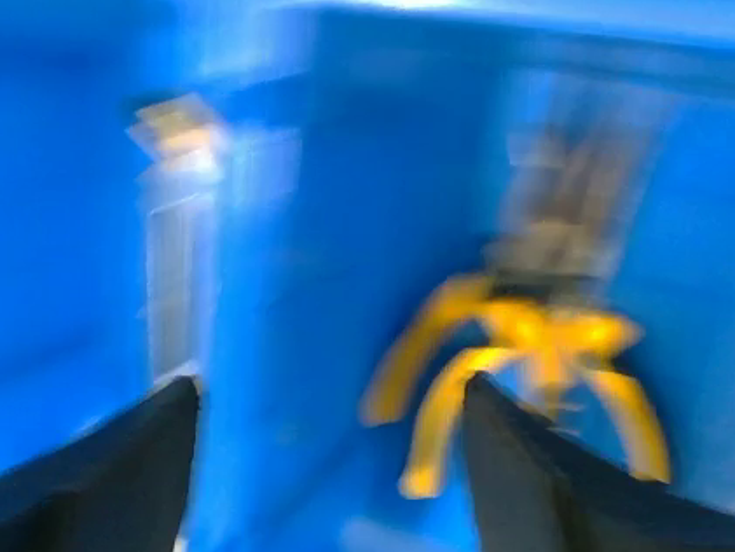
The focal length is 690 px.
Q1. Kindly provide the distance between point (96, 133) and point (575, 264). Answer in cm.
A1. approx. 20.4 cm

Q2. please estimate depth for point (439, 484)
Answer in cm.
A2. approx. 29.0 cm

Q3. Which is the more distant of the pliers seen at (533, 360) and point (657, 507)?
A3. the pliers seen at (533, 360)

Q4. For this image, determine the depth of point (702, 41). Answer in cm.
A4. approx. 13.2 cm

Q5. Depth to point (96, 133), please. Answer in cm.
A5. approx. 29.4 cm

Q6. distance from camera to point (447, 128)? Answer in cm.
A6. approx. 24.2 cm

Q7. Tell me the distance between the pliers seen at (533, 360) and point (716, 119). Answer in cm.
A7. approx. 10.6 cm

